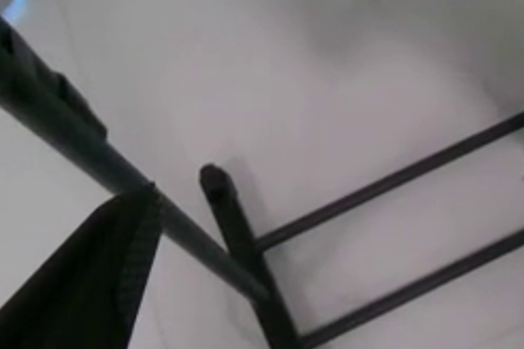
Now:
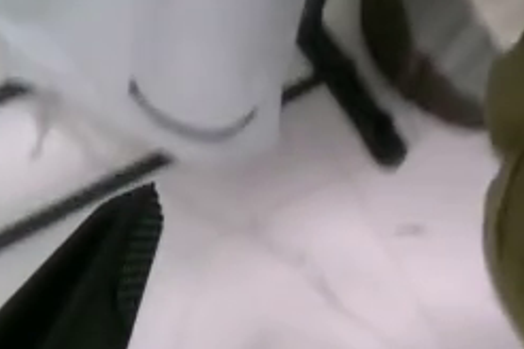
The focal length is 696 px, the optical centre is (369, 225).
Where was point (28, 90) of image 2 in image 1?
[521, 126]
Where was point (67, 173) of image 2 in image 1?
out of view
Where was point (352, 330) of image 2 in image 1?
out of view
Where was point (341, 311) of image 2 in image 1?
out of view
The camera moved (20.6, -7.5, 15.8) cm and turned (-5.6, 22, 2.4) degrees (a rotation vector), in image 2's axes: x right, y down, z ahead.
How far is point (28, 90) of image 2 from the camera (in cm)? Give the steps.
Match in image 1: (521, 126)
Lens distortion: small
Without the rotation = (521, 126) rotated by (5.6, -22, -2.4) degrees = (245, 55)
Disparity in x = 245 - 28 = 217 px
Pixels from centre = 245 - 369 = -124 px
Depth = (focal length · move right - pixels from centre · move ahead) / disparity = (696 · 20.6 - (-124) · 15.8) / 217 = (14337.6 - (-1959.2)) / 217 = 16296.8 / 217 = 75.1 cm
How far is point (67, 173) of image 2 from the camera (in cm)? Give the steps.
Match in image 1: out of view, so can't triangulate
Estimated depth ≈ 73.5 cm
